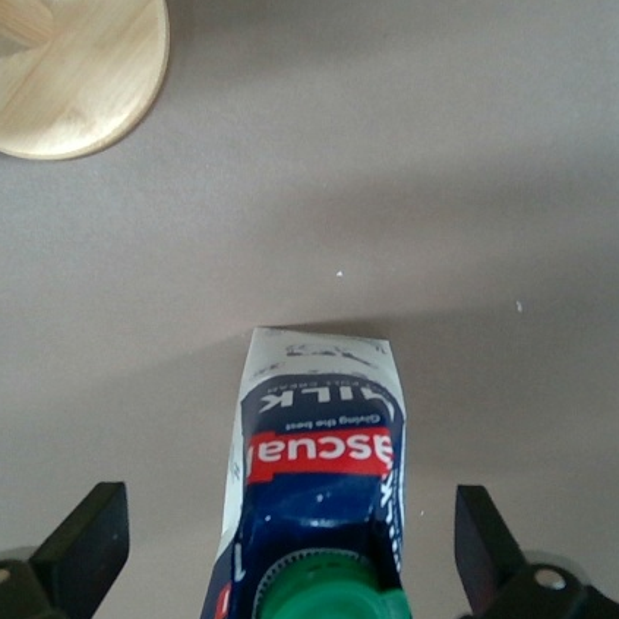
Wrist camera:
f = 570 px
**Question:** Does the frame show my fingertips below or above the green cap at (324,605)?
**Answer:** above

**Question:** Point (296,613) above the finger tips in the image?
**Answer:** no

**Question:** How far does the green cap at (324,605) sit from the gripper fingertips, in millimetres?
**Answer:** 43 mm

